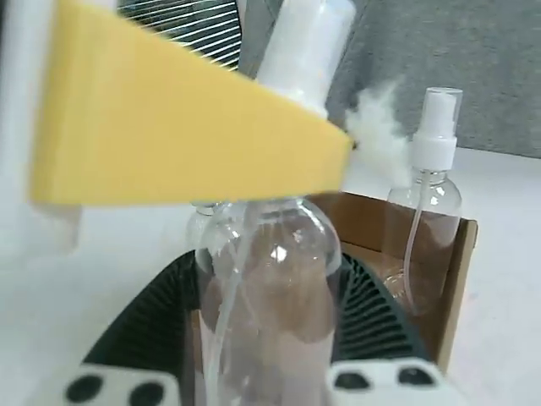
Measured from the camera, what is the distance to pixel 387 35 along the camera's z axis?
1.375 ft

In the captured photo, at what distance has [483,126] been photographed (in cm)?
41.2

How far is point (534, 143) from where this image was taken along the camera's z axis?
0.392 meters

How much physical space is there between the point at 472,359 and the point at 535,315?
0.210 ft

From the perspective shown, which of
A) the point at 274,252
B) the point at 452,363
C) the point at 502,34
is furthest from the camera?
the point at 502,34

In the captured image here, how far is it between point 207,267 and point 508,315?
0.828ft

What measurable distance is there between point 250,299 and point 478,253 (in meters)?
0.283

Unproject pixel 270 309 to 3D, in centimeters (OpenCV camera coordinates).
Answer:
(0.2, 3.2, 11.1)

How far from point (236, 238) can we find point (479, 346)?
22.3 cm

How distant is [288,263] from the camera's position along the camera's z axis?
10.9 centimetres

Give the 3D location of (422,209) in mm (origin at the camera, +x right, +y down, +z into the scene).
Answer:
(90, 7, 221)

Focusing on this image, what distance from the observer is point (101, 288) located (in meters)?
0.355

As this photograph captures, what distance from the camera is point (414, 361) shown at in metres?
0.078

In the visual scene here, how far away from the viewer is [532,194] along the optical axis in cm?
38.2

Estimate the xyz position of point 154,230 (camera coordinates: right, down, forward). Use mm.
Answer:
(-123, 37, 425)

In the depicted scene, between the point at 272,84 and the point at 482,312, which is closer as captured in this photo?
the point at 272,84

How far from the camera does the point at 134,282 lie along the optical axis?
0.356 metres

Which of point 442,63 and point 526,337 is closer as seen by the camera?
point 526,337

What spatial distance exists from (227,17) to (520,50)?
984 mm

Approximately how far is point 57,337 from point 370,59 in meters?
0.416

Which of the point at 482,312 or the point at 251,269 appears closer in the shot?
the point at 251,269

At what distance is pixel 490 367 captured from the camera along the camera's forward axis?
0.239m

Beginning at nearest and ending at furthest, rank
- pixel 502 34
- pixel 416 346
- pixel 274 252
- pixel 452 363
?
pixel 416 346
pixel 274 252
pixel 452 363
pixel 502 34
